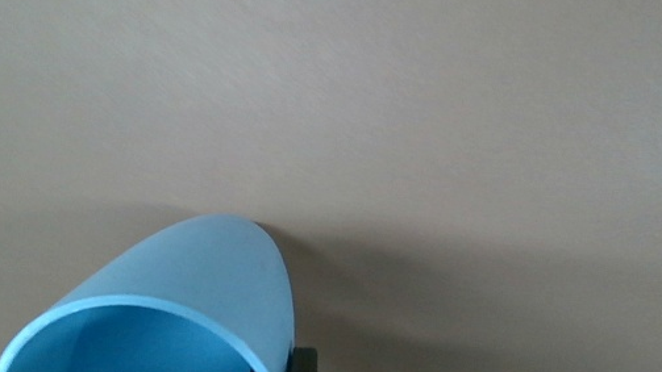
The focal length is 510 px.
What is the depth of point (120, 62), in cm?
24.6
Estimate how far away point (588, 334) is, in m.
0.265
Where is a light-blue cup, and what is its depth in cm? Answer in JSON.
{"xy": [162, 337], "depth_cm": 20.8}
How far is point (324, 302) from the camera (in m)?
0.260
